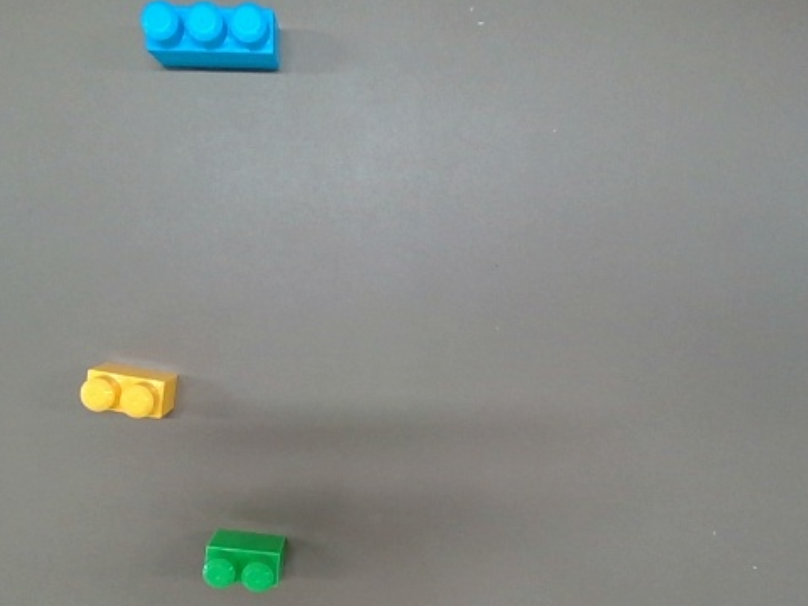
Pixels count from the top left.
* **object width the block located at (198, 36):** 5.1cm
* **the green two-stud brick width, estimated:** 4.4cm
* **length estimate for the block located at (198, 36):** 9.4cm
* **physical length of the green two-stud brick:** 6.3cm
* **the block located at (198, 36) depth value:** 46.6cm
* **the green two-stud brick camera range:** 54.3cm
